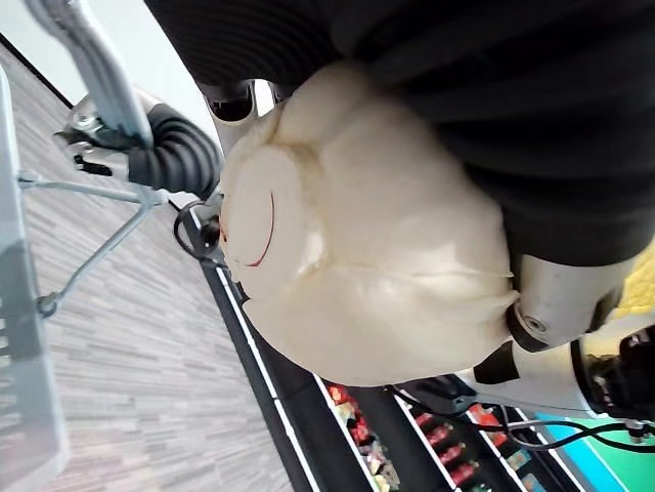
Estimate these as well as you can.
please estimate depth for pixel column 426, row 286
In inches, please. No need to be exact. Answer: Approximately 3 inches.
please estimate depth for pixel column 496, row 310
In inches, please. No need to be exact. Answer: Approximately 3 inches.
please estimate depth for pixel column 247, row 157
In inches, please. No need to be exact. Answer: Approximately 4 inches.
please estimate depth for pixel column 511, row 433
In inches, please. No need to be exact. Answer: Approximately 17 inches.
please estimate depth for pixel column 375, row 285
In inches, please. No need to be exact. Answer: Approximately 3 inches.
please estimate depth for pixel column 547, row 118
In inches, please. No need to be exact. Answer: Approximately 2 inches.
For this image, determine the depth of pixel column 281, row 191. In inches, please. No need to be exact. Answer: Approximately 3 inches.
